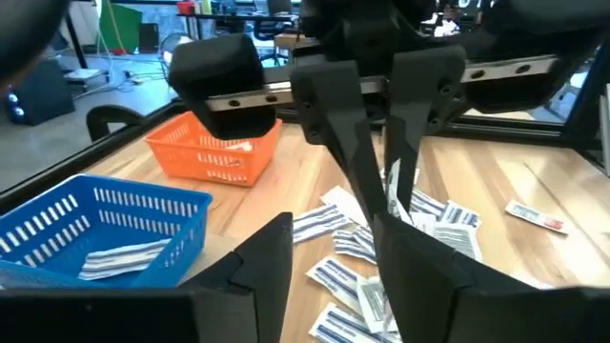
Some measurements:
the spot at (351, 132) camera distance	4.9 inches
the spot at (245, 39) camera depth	5.8 inches
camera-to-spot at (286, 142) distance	20.6 inches
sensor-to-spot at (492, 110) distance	6.9 inches
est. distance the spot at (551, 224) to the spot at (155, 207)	16.5 inches
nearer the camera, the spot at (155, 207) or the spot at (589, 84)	the spot at (155, 207)
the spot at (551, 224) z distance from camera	13.2 inches
